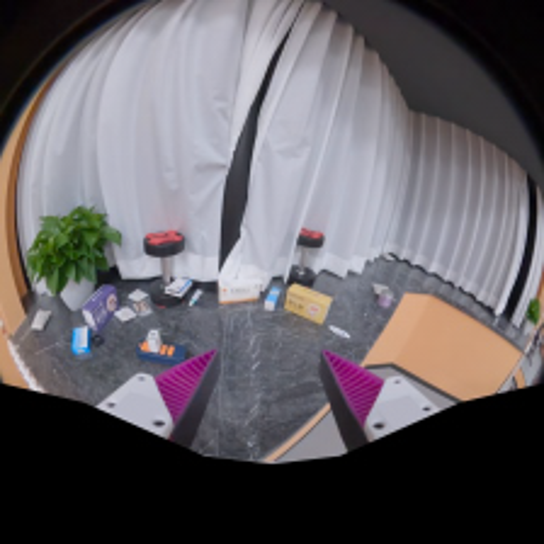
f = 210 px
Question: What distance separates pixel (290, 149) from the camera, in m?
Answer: 0.671

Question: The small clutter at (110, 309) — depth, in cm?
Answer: 62.1

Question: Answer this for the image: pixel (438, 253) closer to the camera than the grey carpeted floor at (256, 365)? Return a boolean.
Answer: false

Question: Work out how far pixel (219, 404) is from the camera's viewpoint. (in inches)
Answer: 17.9

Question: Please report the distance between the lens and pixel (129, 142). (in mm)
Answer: 478

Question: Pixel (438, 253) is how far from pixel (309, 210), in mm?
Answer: 1431

